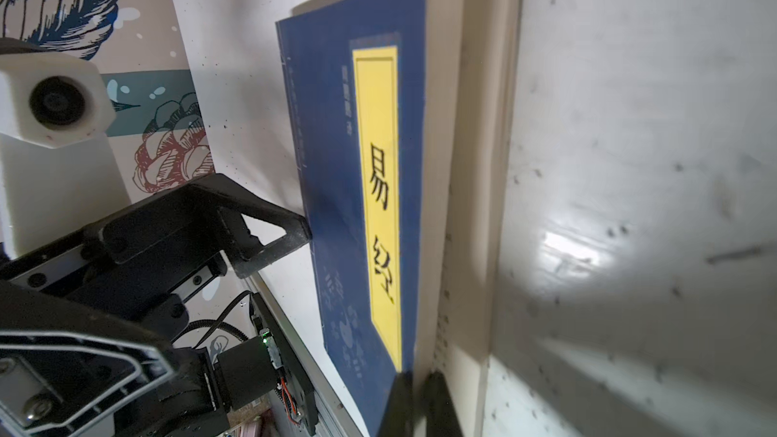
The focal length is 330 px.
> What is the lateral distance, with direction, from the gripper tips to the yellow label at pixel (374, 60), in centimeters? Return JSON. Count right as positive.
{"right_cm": -1.0}
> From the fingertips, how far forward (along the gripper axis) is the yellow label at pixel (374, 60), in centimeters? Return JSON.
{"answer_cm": 3.0}
